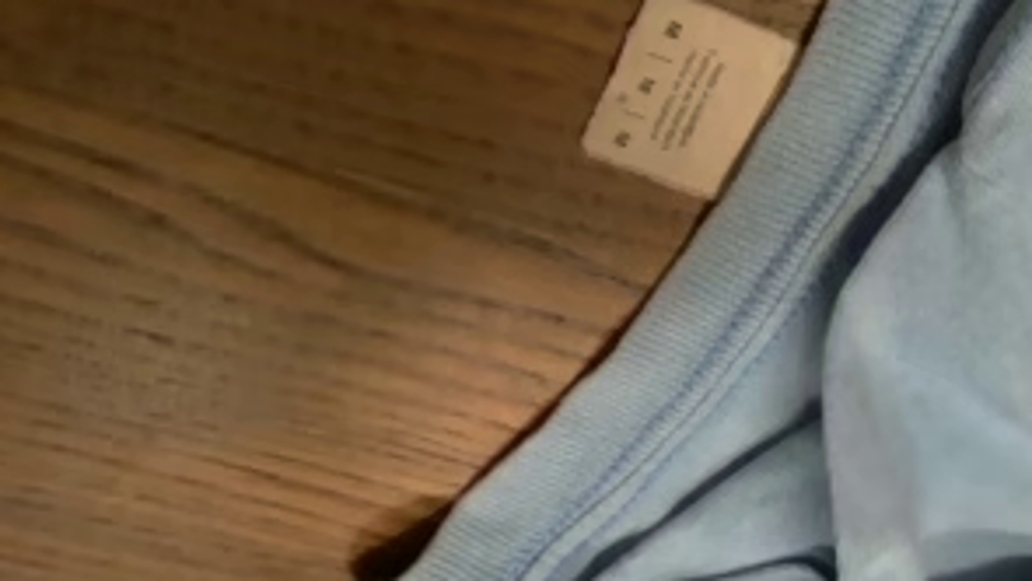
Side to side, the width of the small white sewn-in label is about 2.2 centimeters.
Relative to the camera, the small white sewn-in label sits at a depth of 16.3 centimeters.
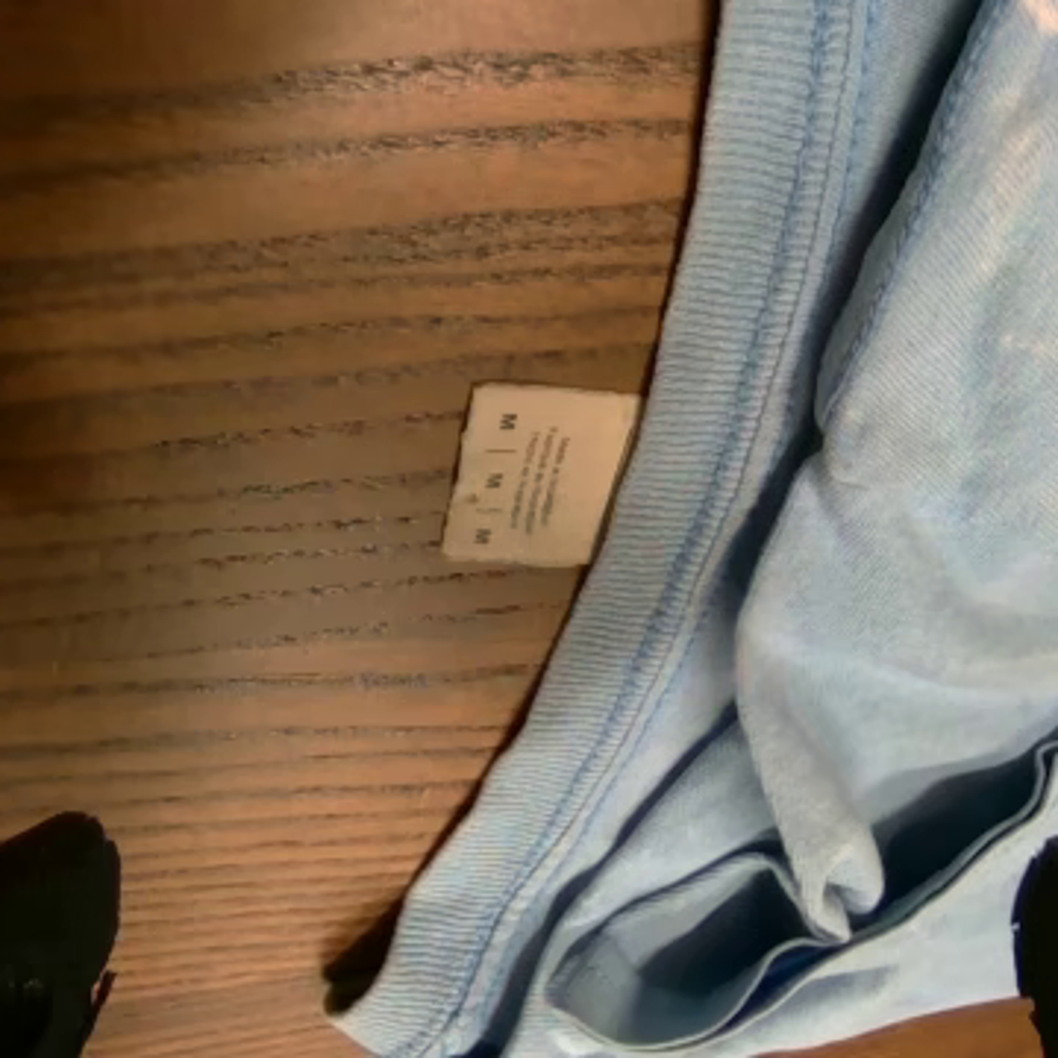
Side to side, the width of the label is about 2.3 centimeters.
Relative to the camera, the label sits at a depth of 13.0 centimeters.
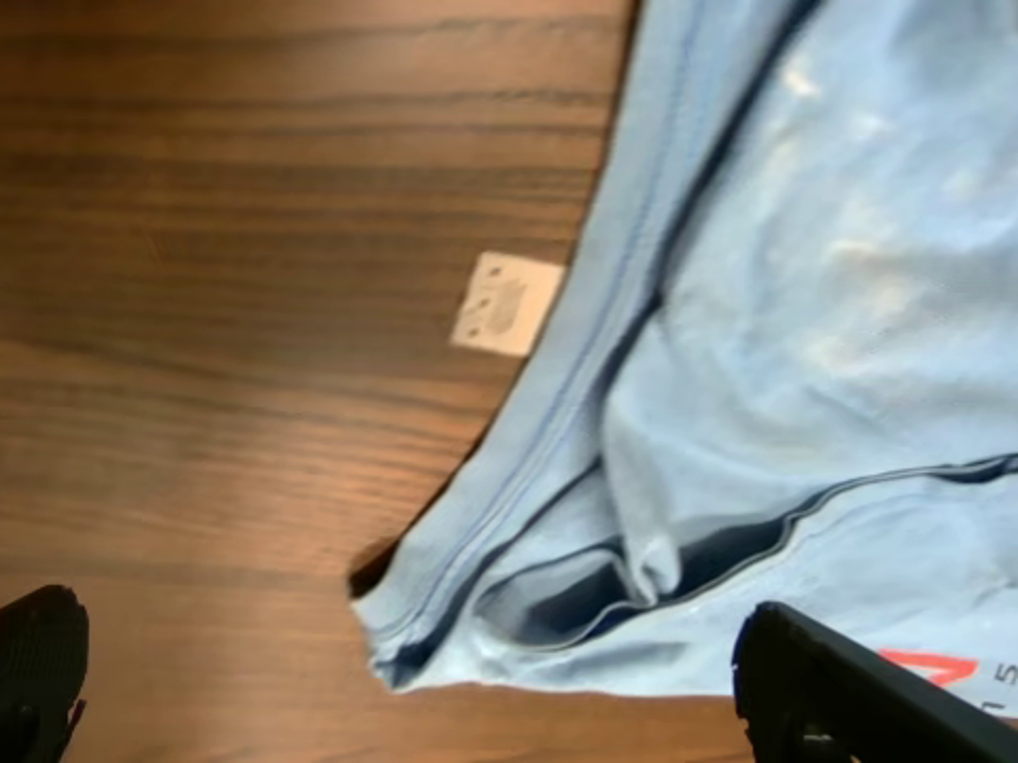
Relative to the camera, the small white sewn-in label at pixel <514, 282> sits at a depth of 17.9 centimeters.
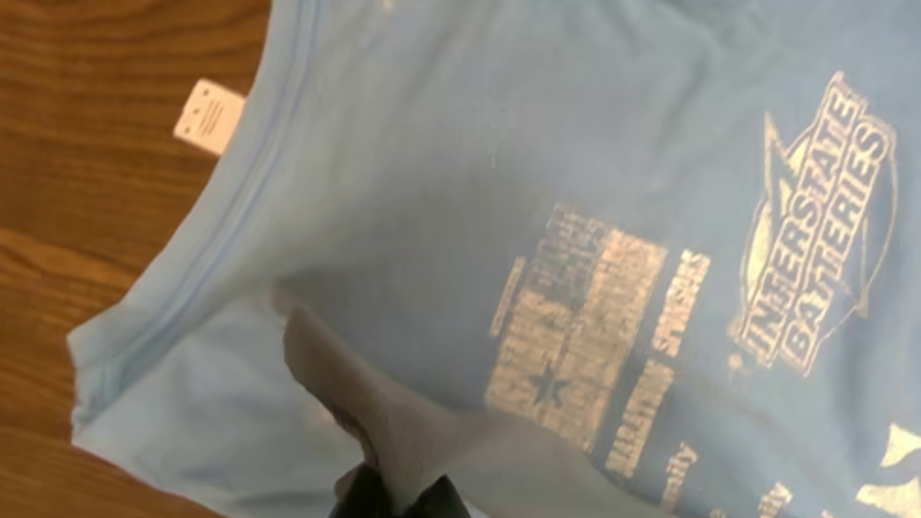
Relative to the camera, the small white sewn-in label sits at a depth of 25.8 centimeters.
